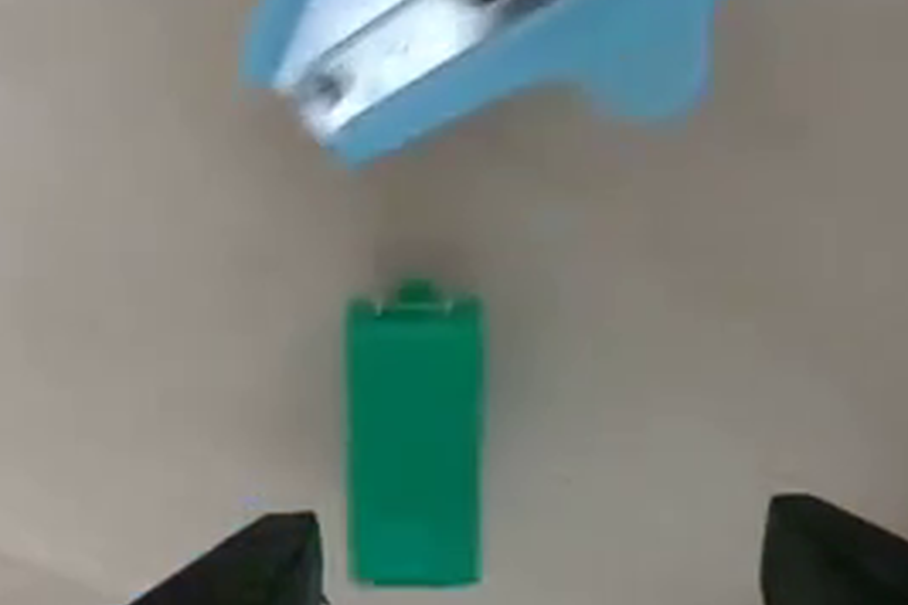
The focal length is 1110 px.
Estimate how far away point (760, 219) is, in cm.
14.1
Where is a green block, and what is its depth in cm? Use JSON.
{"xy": [409, 331], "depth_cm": 13.7}
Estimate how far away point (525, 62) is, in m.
0.112
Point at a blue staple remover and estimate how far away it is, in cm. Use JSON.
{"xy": [402, 39], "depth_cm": 11.6}
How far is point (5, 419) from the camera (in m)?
0.162
